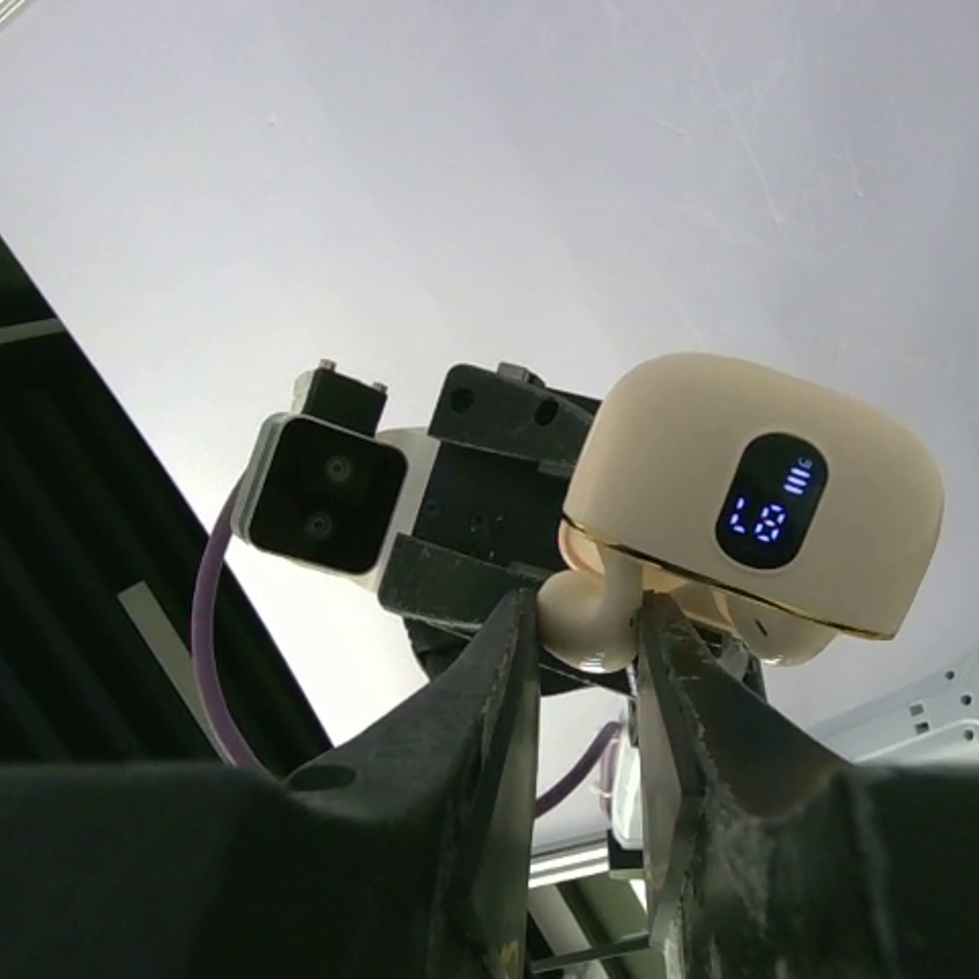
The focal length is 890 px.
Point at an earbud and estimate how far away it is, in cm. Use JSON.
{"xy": [588, 606], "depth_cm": 13.5}
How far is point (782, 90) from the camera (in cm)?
68.3
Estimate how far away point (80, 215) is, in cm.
87.5
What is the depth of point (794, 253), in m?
0.725
